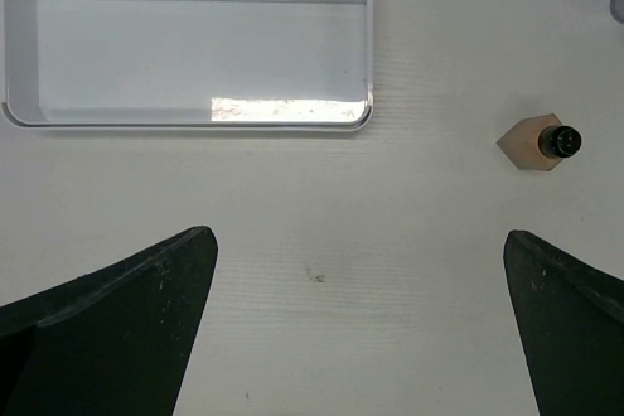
In a per-half count of items, which half's total, right or left, does the white tray at pixel (182,120) not add to? Answer: Right.
If this photo were flipped horizontally, which side would the white tray at pixel (182,120) be on, left or right? Answer: Right.
